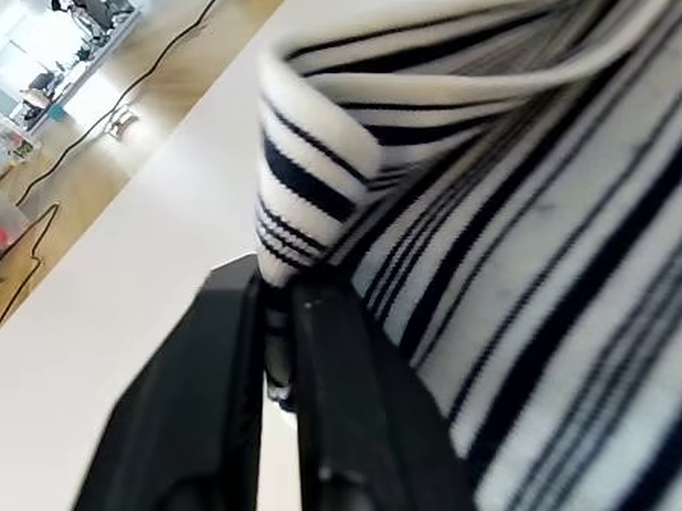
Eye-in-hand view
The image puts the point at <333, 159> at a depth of 6.8 cm.
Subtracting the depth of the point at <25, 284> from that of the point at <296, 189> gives -34.3 cm.
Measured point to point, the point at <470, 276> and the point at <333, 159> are 4.4 cm apart.
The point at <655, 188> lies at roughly 10.0 cm from the camera.
